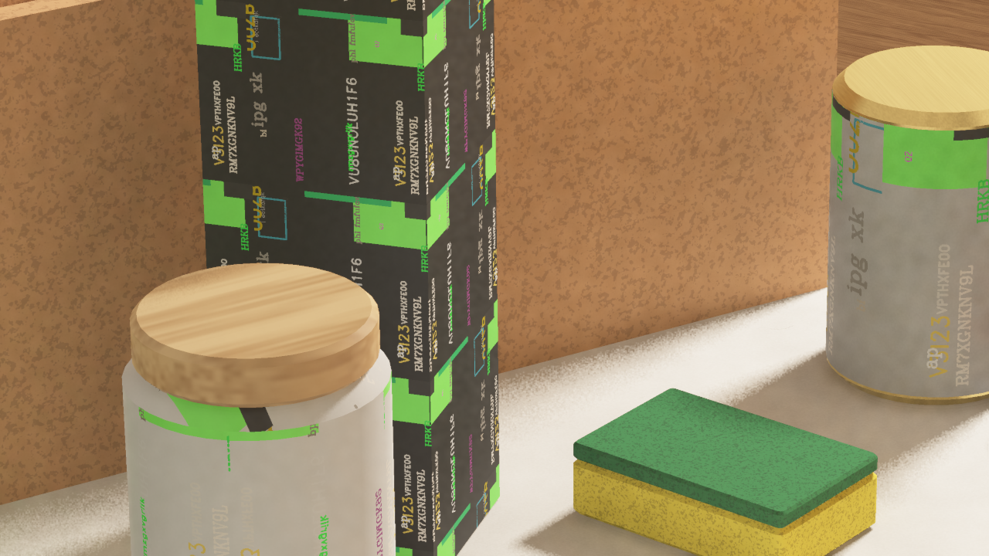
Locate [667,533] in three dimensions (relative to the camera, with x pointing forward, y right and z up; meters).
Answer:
(1.295, 0.056, -0.083)

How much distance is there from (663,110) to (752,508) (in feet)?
0.671

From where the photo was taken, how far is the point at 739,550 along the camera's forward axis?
1.277 m

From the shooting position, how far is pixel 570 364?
4.688 ft

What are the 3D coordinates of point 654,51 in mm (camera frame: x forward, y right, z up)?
(1410, 57, 80)

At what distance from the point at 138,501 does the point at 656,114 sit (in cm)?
35.1

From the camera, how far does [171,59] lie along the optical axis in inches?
51.45

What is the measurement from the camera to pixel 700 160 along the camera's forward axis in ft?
4.716

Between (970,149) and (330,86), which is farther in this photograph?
(970,149)

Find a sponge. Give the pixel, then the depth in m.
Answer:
(723, 480), 1.283 m

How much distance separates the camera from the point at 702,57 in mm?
1422

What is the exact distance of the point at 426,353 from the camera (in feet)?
4.070

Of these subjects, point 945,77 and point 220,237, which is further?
point 945,77

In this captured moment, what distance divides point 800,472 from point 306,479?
0.233 metres

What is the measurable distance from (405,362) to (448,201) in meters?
0.052

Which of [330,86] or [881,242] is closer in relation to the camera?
[330,86]

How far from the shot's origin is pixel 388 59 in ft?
3.953

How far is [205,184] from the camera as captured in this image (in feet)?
4.075
